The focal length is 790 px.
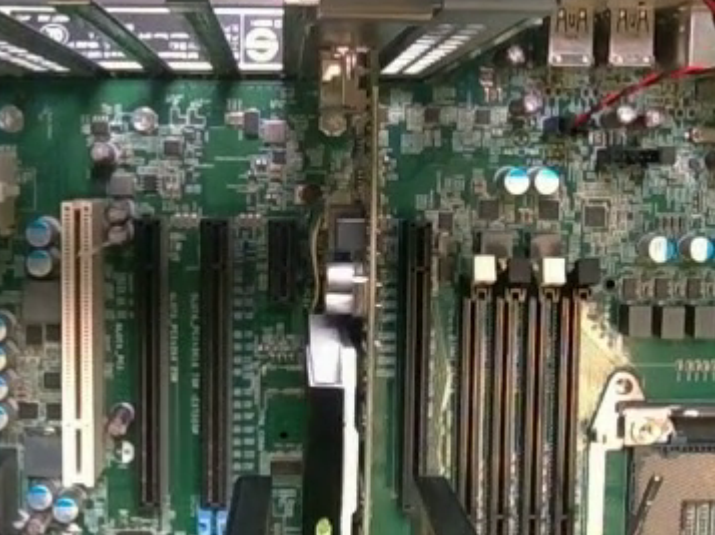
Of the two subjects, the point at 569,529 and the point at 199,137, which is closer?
the point at 199,137

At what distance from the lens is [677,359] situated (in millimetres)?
262

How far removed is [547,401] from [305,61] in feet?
0.44

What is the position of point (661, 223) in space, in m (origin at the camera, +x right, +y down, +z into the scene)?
(0.095, -0.014, 0.257)

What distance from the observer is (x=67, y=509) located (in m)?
0.24

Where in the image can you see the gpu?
(329, 415)

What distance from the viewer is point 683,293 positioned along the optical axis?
26.0 cm

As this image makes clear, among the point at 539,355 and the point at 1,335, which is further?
the point at 539,355

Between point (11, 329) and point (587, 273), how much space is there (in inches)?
6.91

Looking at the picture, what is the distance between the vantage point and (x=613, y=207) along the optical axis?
255 mm

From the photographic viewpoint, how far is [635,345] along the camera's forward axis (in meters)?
0.26

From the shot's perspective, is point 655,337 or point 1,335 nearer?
point 1,335

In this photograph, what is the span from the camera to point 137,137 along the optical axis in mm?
239

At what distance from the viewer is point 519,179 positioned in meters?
0.24

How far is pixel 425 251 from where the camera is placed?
0.24m

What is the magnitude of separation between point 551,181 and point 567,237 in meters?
0.02

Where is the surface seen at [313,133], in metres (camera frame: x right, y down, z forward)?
(-0.014, -0.042, 0.244)
